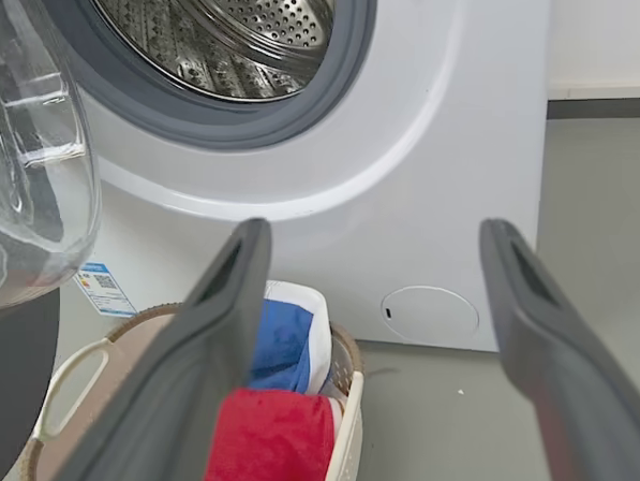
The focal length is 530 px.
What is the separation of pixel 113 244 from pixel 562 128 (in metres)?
0.827

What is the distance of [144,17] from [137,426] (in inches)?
30.40

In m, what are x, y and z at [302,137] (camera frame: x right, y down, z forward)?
(-0.017, -0.100, 0.513)

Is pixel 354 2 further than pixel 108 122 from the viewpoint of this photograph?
No

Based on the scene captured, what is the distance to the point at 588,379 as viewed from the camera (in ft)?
0.246

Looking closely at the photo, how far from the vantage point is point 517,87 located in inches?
15.60

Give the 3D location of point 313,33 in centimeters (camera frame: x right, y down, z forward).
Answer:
(-1.2, -32.5, 81.7)

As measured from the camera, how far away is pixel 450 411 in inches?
24.74

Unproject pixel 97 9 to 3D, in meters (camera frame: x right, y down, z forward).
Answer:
(-0.235, -0.244, 0.559)

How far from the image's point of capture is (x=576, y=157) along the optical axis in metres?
0.927

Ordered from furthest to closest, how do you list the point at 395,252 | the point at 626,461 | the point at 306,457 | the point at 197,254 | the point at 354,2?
1. the point at 197,254
2. the point at 395,252
3. the point at 306,457
4. the point at 354,2
5. the point at 626,461

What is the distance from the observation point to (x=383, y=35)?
1.377 feet

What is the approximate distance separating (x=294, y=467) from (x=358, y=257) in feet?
0.707

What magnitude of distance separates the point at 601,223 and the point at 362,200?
482 mm

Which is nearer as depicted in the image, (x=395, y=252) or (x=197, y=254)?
(x=395, y=252)

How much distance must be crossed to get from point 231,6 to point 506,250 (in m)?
0.833

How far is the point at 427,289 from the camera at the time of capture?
1.927 feet

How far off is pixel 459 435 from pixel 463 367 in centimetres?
8.9

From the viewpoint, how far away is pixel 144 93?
55.9cm

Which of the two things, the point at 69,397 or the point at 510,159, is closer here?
the point at 510,159

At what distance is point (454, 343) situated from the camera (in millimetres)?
643

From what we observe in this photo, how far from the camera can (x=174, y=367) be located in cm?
8.0

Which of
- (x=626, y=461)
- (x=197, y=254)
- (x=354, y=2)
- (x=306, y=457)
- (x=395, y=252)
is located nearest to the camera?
(x=626, y=461)
